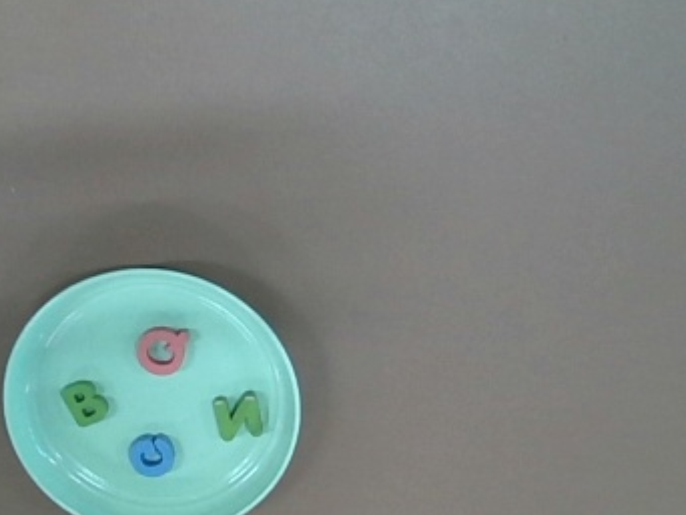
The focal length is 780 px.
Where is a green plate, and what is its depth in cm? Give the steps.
Position in the image: (151, 395)
Edges: (5, 403), (299, 403)
Size in the image = 299 − 5 = 294 px
True size ≈ 19.7 cm
Distance from the camera = focal length × true size / size in the image = 780 × 19.7 / 294 = 52.3 cm
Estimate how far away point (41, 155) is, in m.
0.49
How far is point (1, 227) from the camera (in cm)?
50.5
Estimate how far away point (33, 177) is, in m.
0.49
